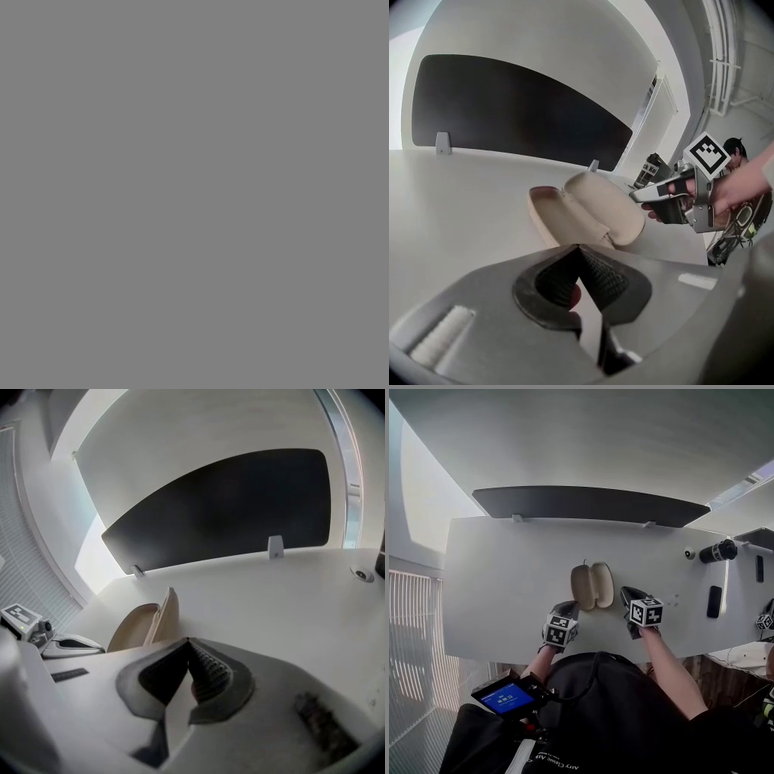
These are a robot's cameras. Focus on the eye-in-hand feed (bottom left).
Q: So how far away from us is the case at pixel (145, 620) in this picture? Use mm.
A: Depth: 216 mm.
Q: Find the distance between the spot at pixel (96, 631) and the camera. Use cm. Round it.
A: Depth: 28 cm.
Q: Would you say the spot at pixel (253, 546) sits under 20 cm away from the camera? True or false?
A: false
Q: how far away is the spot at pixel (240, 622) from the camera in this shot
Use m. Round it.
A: Approximately 0.17 m.
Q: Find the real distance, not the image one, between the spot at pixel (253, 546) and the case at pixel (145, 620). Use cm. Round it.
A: Straight line: 31 cm.
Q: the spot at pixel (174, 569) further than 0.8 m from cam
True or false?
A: false
